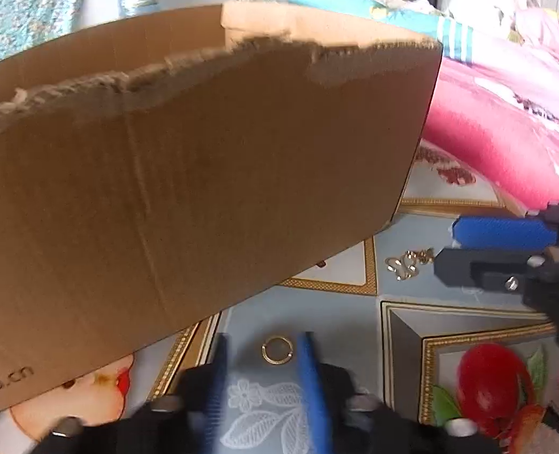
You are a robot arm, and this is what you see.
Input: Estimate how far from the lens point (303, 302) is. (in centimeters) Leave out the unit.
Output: 15.1
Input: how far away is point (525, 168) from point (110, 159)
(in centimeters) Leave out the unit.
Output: 35.3
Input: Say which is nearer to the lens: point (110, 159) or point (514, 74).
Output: point (110, 159)
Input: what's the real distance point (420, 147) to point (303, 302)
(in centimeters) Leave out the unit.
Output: 20.1
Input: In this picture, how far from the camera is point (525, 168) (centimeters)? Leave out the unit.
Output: 26.4
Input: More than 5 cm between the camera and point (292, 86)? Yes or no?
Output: yes
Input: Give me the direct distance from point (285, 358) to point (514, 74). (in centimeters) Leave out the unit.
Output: 68.9
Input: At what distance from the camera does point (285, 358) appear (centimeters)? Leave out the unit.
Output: 12.9
